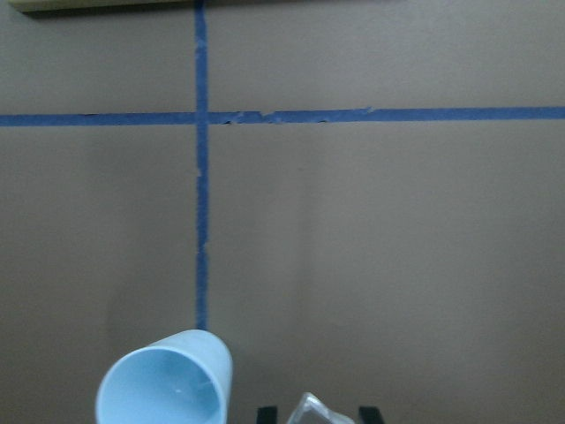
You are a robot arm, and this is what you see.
the spot at [42, 87] distance from viewpoint: 13.3 in.
the spot at [272, 119] z-depth: 12.8 in.
depth reading for the spot at [538, 148]: 12.4 in.
